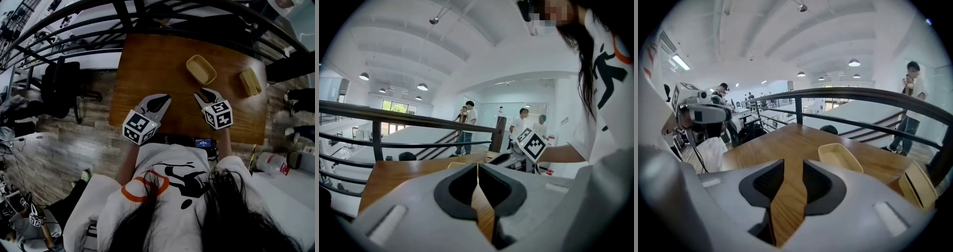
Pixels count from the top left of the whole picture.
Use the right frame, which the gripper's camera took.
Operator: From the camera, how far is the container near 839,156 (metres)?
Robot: 0.272
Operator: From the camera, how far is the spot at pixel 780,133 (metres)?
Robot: 0.517
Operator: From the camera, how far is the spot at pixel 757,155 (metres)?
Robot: 0.328
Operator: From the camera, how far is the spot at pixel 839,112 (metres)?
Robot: 1.756
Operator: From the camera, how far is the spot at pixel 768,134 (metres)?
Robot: 0.511
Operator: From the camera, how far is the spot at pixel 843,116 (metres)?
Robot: 1.671
